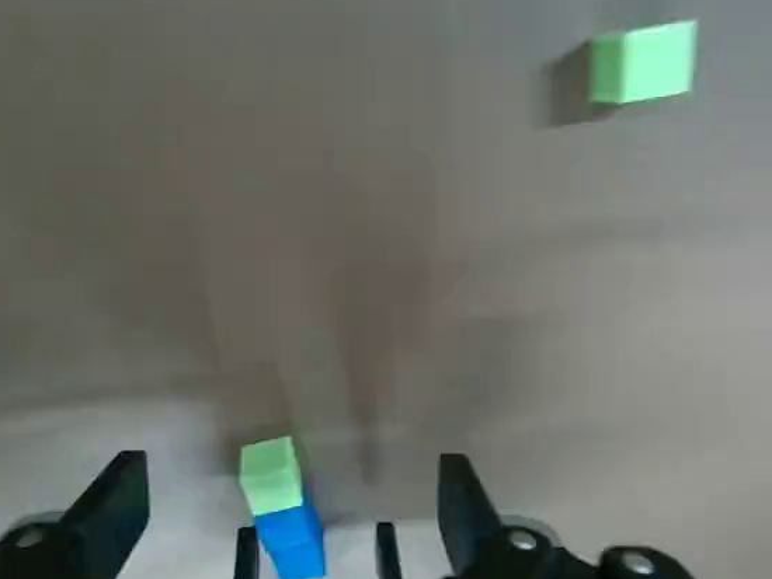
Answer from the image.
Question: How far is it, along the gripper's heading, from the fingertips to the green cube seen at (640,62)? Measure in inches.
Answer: approx. 1.0 in

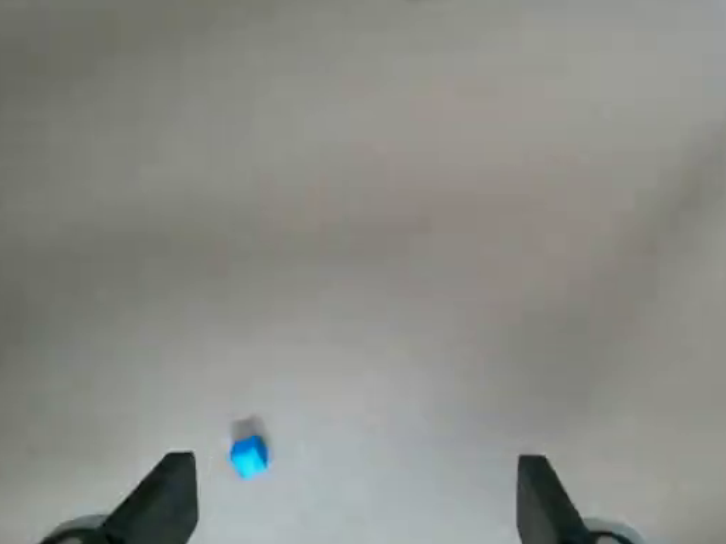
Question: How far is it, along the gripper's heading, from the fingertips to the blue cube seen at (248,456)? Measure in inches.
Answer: approx. 8.6 in

